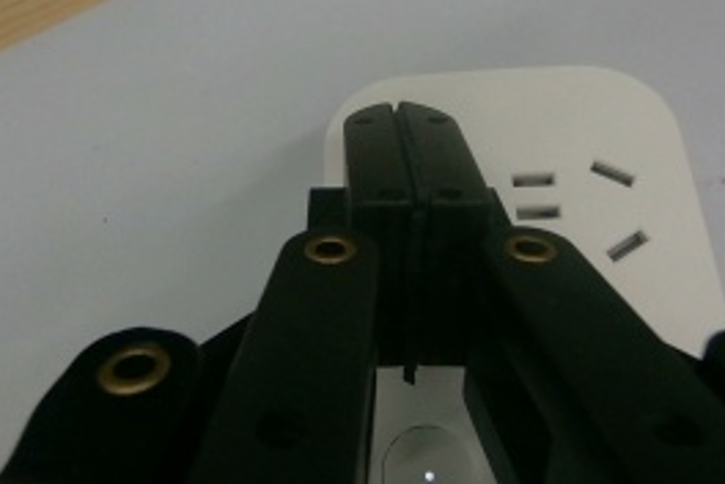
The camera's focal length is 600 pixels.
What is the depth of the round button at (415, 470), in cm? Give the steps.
Real size ≈ 1.3 cm
Edges: (383, 470), (470, 470)
Apparent size = 470 - 383 = 87 px
Depth = focal length · real size / apparent size = 600 · 1.3 / 87 = 9.0 cm
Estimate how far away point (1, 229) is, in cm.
15.2
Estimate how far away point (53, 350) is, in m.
0.14
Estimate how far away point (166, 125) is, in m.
0.16
